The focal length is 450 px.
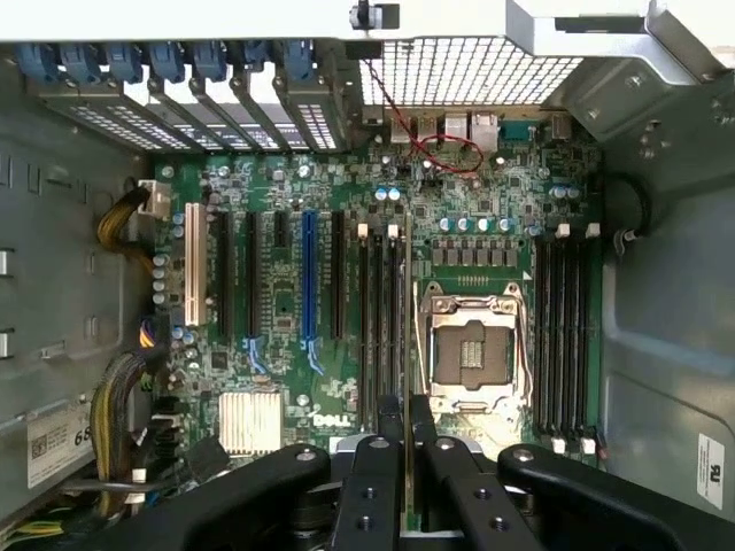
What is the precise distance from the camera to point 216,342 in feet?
1.079

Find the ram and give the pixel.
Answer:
(410, 321)

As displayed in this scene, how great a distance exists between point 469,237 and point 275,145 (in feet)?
0.487

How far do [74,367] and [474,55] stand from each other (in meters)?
0.274

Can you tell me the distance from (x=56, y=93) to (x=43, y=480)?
19.9 cm

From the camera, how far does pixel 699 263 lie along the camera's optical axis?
0.717 ft

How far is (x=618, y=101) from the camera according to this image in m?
0.224

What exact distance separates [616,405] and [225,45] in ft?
1.031

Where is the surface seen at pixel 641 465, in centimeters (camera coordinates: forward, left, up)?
(26.8, -16.5, -11.1)

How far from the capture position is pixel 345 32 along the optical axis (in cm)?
17.3

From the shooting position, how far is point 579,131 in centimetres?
31.5

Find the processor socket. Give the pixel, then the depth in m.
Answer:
(473, 350), 0.320 m

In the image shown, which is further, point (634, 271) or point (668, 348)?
point (634, 271)

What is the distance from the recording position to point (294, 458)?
0.331 feet

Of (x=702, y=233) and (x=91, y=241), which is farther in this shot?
(x=91, y=241)

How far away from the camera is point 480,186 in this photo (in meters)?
0.316

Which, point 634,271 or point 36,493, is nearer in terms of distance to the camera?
point 36,493

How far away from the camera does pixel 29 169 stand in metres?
0.222

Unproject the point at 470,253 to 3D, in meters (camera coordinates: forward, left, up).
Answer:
(0.315, -0.072, 0.019)
